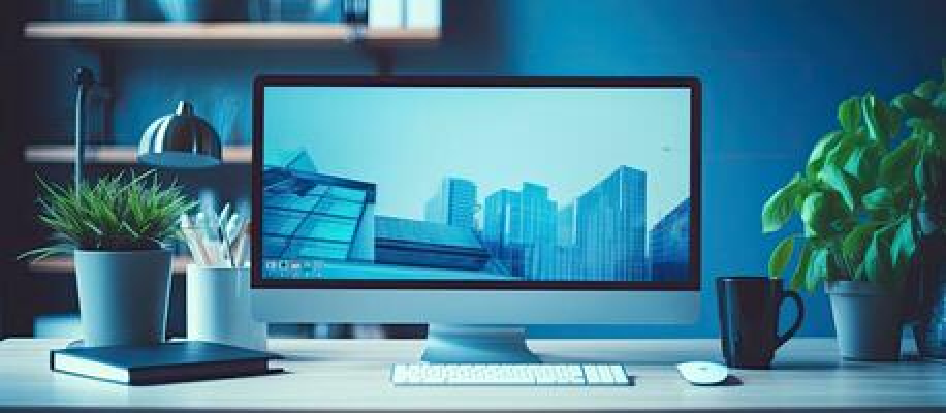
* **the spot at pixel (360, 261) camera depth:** 6.9 feet.
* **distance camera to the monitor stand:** 7.0 feet.
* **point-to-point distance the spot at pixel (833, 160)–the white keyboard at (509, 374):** 1.9 feet.
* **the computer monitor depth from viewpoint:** 6.9 feet.
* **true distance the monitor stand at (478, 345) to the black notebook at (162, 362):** 1.4 feet.
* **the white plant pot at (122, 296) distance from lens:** 7.0 feet.
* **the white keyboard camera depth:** 6.4 feet.
